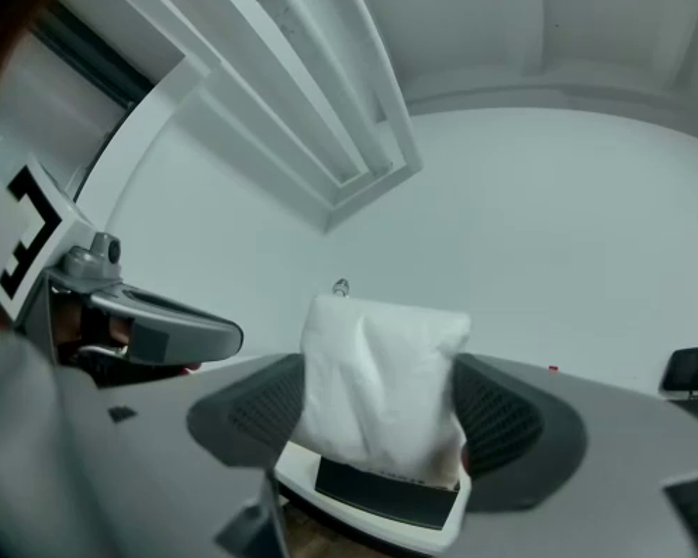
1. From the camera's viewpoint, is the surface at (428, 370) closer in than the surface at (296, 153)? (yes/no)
Yes
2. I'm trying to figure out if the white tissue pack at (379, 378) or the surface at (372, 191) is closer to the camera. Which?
The white tissue pack at (379, 378)
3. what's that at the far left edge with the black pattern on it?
a white panel with a black fiducial-style marker
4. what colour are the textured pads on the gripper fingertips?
The fingertip pads are black.
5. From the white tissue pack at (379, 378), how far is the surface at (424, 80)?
238.5cm
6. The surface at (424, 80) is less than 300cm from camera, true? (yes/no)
Yes
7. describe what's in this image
A gripper's two fingers hold a soft white packet above a white and black object, with a plain pale wall behind and part of another gripper-like device on the left.
